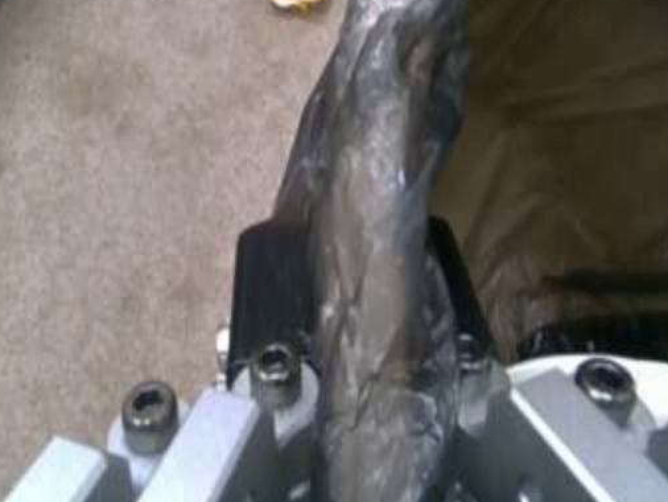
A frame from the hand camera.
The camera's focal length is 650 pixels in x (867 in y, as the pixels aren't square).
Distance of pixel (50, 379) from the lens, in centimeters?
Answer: I'd say 47.6 cm.
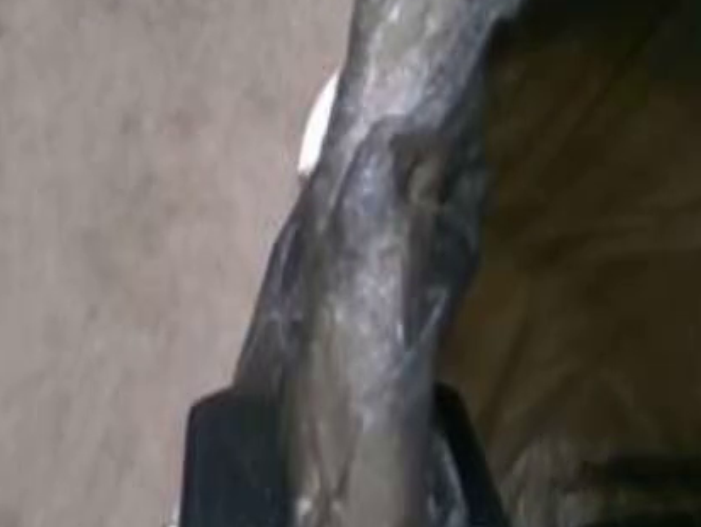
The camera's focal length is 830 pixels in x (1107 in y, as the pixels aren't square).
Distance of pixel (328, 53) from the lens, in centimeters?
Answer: I'd say 78.9 cm.
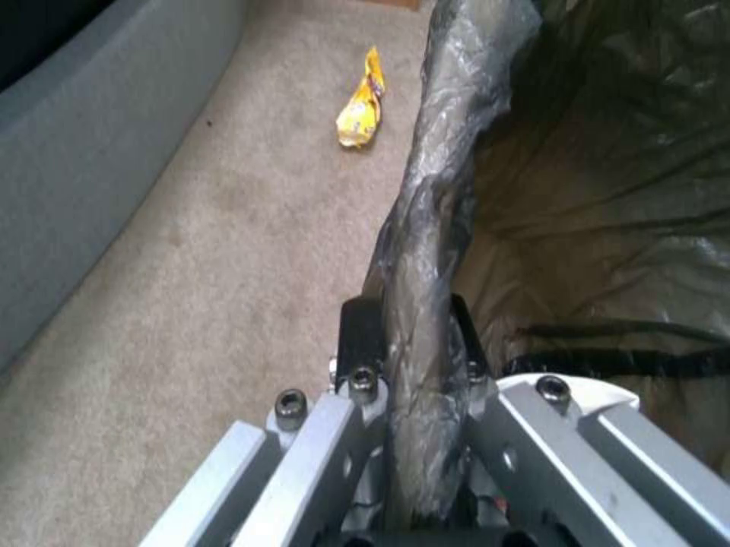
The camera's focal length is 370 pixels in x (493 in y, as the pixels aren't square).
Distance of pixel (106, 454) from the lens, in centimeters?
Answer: I'd say 42.1 cm.
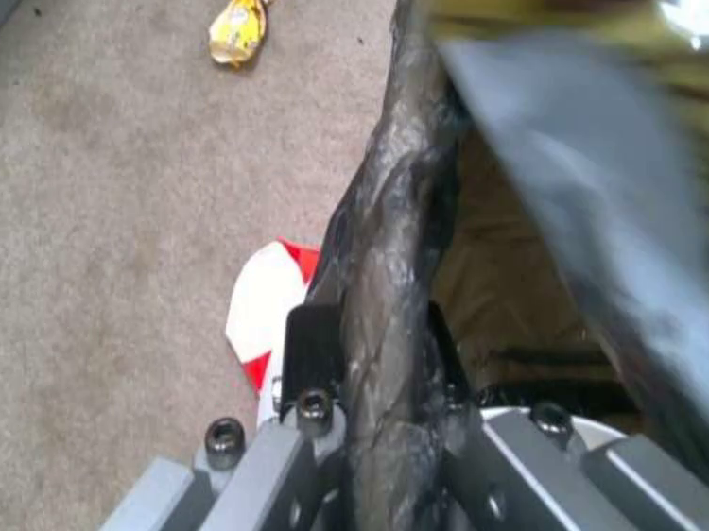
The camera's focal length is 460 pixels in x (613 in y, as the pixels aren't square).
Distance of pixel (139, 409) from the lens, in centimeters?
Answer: I'd say 42.0 cm.
